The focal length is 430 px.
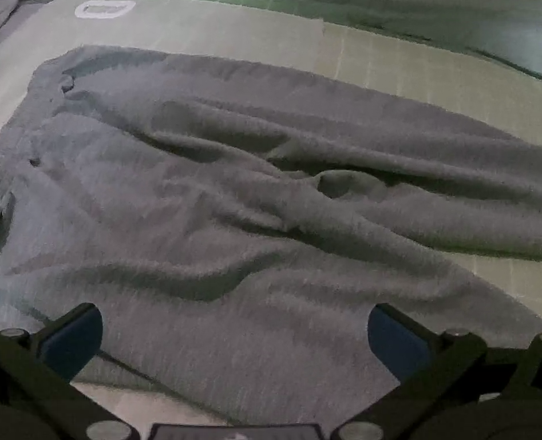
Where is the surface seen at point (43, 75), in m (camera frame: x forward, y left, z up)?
(0.405, 0.253, 0.163)

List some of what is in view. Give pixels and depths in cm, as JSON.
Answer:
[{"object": "green checked bed sheet", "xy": [436, 60], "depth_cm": 49.6}]

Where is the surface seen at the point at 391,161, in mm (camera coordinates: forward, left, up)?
(343, -101, 48)

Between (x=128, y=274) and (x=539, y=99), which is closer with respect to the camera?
(x=128, y=274)

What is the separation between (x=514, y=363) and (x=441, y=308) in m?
0.209

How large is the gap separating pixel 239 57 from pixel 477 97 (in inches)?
11.45

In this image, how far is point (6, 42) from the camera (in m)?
0.475

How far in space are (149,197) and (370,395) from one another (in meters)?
0.212

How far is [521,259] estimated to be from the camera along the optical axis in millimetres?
317

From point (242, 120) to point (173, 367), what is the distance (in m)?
0.212

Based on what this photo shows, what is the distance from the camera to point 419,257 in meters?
0.291

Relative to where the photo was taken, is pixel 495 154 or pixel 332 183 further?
pixel 495 154

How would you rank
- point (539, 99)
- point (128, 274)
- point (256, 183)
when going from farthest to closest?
point (539, 99) → point (256, 183) → point (128, 274)

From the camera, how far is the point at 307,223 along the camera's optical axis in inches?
11.82

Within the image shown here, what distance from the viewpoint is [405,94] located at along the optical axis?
446 mm

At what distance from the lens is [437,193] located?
35.0 centimetres

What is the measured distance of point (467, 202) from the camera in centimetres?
34.1

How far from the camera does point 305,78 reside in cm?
43.2
